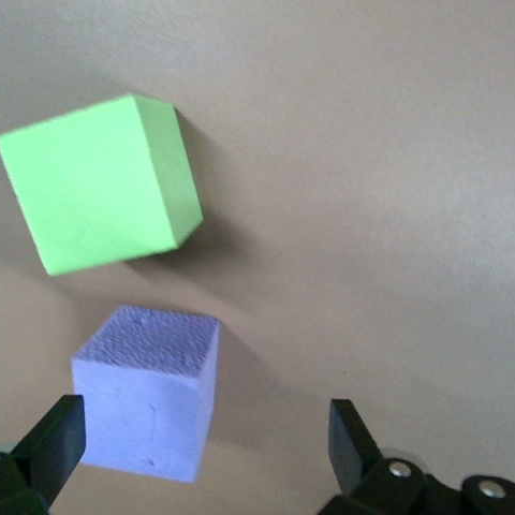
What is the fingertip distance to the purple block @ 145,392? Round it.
approximately 4 cm
